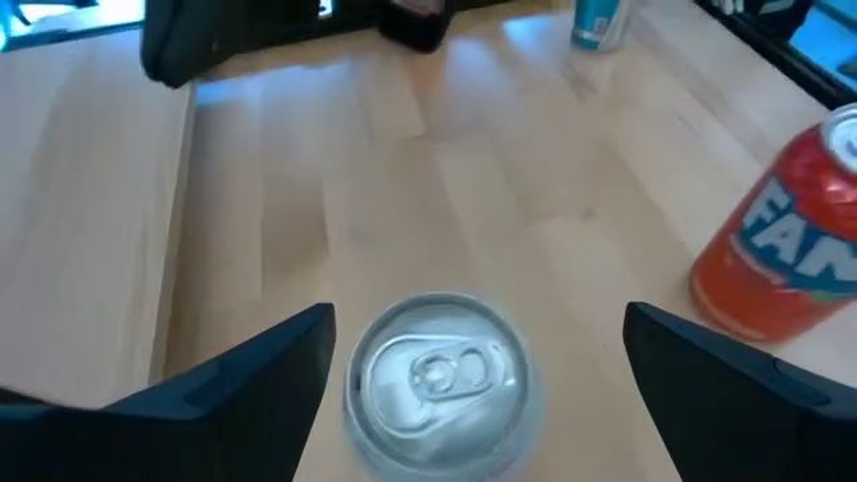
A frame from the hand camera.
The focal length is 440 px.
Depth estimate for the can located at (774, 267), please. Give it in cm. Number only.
19.8

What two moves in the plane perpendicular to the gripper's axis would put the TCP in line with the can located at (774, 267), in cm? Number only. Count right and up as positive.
14.8, -2.2

